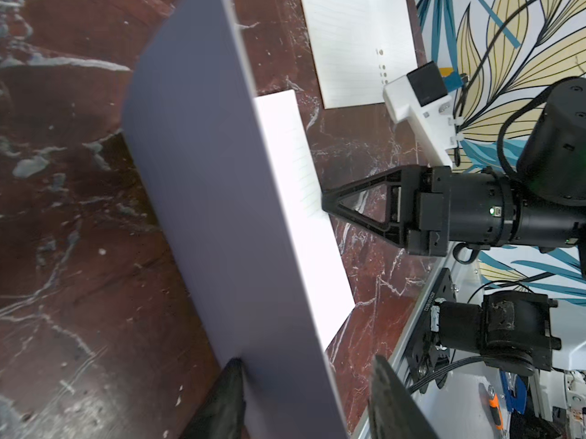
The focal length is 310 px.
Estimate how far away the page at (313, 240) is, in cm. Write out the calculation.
Physical size ≈ 21.4 cm
Endpoints: (273, 93), (338, 328)
Apparent size = √((338 − 273)² + (328 − 93)²) = 244 px
Depth = focal length × physical size ÷ apparent size = 310 × 21.4 ÷ 244 = 27.2 cm
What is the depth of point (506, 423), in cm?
73.8
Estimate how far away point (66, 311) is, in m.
0.143
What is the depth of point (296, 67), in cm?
28.7
